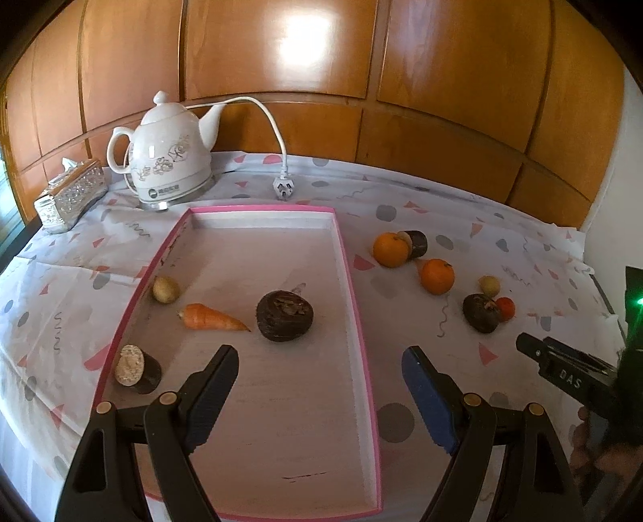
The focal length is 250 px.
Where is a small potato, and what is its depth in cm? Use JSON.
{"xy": [165, 288], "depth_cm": 19.0}
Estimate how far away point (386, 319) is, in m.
0.220
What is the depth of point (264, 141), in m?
0.430
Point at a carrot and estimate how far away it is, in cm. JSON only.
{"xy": [213, 318], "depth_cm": 18.2}
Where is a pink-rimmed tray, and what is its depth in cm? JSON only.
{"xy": [328, 281], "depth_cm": 24.1}
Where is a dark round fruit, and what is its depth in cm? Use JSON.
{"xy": [284, 315], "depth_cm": 18.0}
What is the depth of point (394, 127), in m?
0.395
